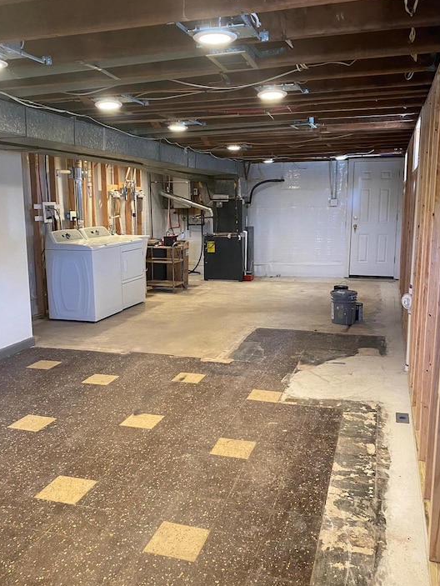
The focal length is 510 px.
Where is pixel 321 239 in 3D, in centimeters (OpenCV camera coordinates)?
(189, -100, 968)

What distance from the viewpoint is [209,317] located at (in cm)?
637

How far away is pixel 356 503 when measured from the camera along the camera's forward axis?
2411 millimetres

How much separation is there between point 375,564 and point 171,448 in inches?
51.5

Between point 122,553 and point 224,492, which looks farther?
point 224,492

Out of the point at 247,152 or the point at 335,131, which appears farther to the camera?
the point at 247,152

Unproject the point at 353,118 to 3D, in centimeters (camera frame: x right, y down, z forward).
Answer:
(126, -164, 489)

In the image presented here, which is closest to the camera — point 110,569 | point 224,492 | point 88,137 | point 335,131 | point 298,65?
point 110,569

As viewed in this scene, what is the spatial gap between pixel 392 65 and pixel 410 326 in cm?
190

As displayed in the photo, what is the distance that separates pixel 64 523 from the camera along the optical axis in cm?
226

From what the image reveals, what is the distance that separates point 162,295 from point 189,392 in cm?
423

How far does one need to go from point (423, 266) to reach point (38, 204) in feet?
15.4

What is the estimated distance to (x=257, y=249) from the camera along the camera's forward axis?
10122 millimetres

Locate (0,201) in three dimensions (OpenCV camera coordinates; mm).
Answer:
(-1991, -831, 4616)

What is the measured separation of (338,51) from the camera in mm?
2680

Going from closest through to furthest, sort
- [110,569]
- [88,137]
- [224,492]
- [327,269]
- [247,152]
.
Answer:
1. [110,569]
2. [224,492]
3. [88,137]
4. [247,152]
5. [327,269]

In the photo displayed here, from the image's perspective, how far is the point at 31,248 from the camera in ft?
20.3

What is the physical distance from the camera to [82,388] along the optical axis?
3.92 meters

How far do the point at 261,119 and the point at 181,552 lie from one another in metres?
3.84

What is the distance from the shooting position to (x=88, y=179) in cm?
717

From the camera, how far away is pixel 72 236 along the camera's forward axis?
6.31 meters

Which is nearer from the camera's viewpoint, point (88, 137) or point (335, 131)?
point (88, 137)

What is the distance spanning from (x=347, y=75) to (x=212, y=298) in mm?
4876
